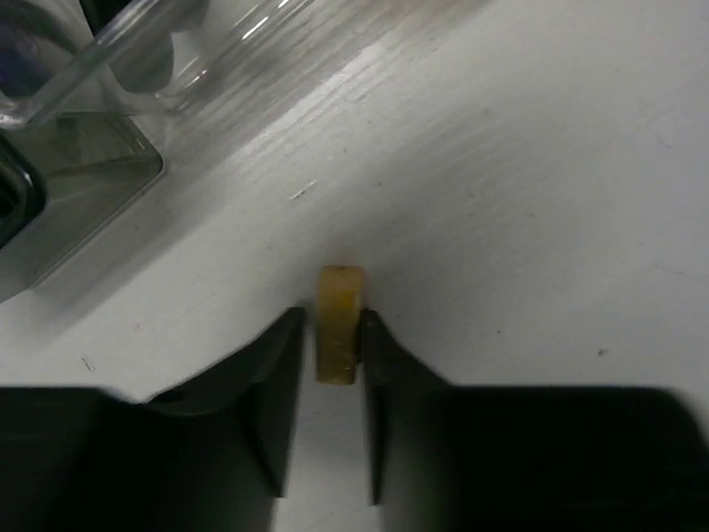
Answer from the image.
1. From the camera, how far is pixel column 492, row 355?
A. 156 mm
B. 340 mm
A
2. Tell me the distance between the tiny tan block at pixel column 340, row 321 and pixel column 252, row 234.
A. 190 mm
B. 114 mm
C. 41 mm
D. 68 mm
C
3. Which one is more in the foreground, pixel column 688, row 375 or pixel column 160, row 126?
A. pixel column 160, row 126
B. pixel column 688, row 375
A
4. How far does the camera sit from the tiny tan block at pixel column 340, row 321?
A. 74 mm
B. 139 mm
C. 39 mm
B
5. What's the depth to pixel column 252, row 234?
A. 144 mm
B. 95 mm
A
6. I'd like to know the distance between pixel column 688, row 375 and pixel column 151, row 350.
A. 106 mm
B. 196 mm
B
